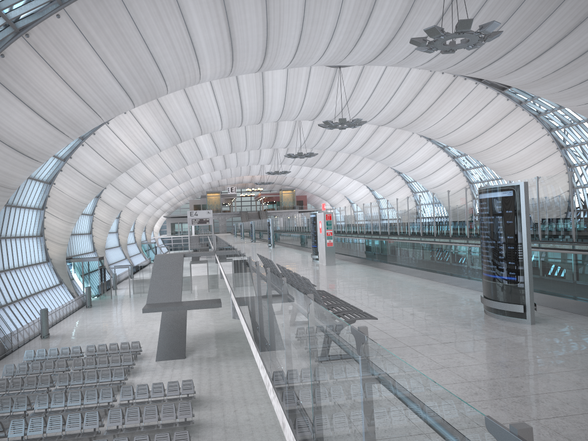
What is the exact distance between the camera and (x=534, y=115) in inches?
1829

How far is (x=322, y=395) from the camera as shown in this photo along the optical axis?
102 inches

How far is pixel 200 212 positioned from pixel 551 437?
1170 inches

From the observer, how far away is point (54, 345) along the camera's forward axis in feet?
97.5

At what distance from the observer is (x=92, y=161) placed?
1674 inches

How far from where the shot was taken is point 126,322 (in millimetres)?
36357

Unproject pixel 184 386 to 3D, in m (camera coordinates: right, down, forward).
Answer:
(-4.07, 6.17, 18.97)

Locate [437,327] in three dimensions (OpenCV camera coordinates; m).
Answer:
(1.92, 1.43, 6.79)

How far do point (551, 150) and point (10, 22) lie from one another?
4598cm

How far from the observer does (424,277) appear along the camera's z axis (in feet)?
40.3

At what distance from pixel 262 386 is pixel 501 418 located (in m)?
17.7

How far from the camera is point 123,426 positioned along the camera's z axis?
1687cm

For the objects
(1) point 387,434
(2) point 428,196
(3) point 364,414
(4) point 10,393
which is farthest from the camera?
(4) point 10,393

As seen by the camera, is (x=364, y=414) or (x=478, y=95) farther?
(x=478, y=95)

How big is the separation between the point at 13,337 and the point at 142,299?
62.0 feet

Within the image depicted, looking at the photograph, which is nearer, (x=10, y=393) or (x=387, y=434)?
(x=387, y=434)

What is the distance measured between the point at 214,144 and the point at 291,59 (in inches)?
1294

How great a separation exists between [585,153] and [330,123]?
24.4m

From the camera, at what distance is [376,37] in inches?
1167

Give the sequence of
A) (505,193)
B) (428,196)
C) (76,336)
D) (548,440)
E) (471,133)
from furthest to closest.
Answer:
1. (471,133)
2. (76,336)
3. (428,196)
4. (505,193)
5. (548,440)

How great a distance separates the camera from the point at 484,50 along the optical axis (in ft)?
103

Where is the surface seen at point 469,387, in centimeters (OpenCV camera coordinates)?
(150, 143, 435)

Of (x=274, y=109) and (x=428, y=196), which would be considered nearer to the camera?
(x=428, y=196)
